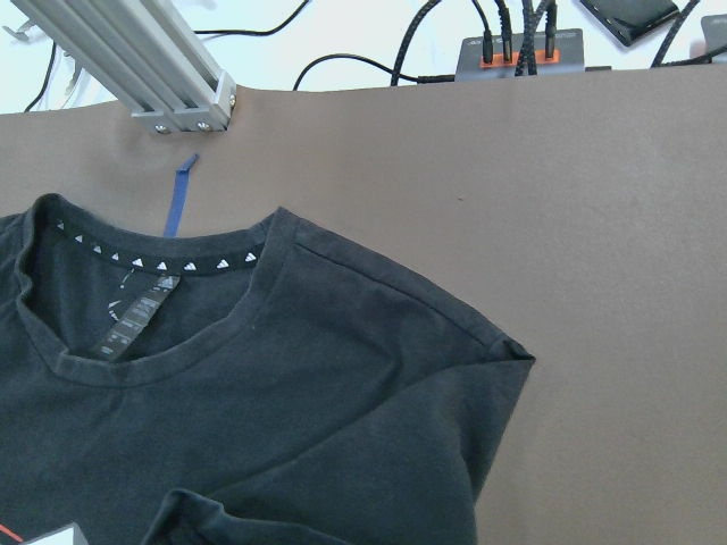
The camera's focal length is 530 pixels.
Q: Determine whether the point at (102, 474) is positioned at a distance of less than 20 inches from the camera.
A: yes
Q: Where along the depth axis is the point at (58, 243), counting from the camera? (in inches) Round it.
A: ~14 inches
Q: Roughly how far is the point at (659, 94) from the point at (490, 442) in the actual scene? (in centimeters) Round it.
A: ~21 centimeters
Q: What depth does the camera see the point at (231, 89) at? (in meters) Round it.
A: ~0.34 meters
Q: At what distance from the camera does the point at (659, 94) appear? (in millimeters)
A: ~283 millimeters
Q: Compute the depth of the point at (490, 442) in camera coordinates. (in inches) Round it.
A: ~10 inches
